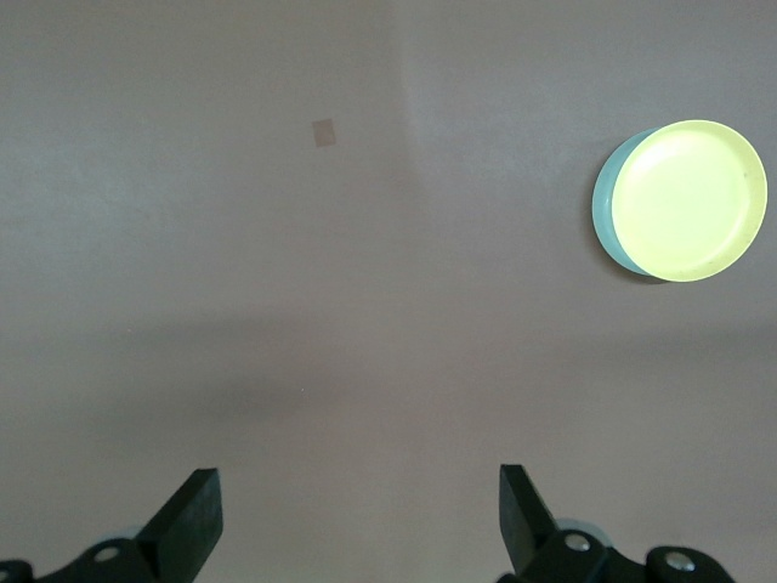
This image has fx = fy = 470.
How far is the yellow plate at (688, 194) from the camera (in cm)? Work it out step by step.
Physical size ≈ 18.3 cm
Edge pixels: (636, 147), (742, 253)
Size in the image = √((742 − 636)² + (253 − 147)²) = 150 px
Distance = focal length × physical size / size in the image = 470 × 18.3 / 150 = 57.3 cm
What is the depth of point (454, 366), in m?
0.602
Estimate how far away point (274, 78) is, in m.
0.539
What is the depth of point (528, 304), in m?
0.592
